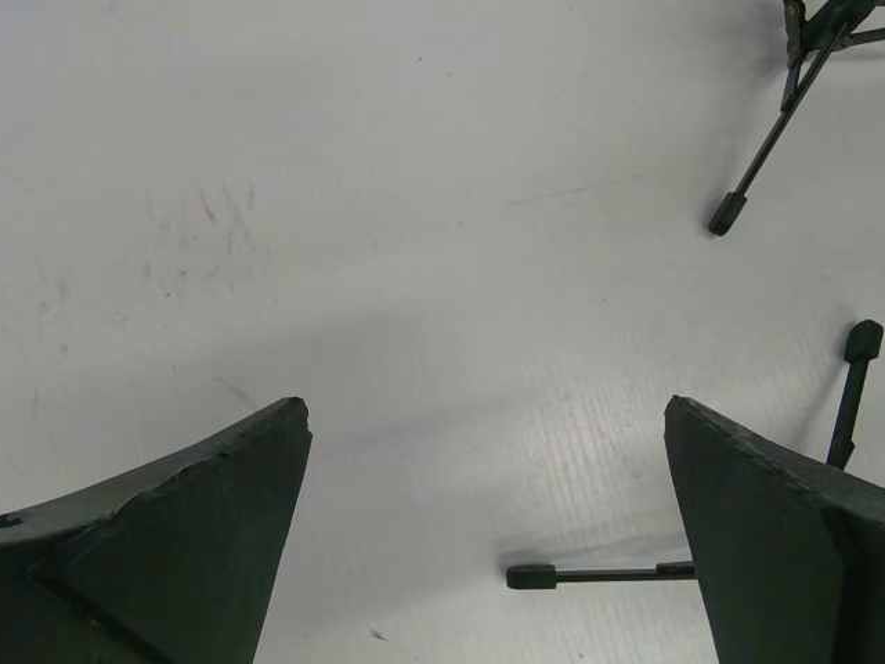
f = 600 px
the tripod stand @ 819,35 side-to-side offset: right by 6.2 inches
